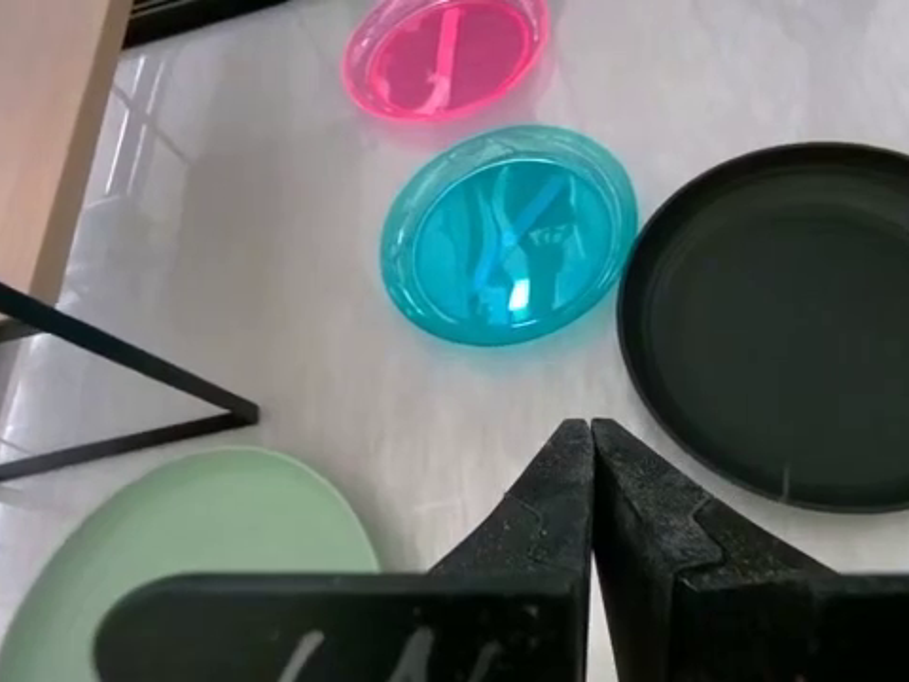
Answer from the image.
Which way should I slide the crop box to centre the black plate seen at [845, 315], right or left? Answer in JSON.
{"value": "right"}
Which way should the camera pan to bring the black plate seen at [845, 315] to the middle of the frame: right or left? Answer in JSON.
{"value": "right"}
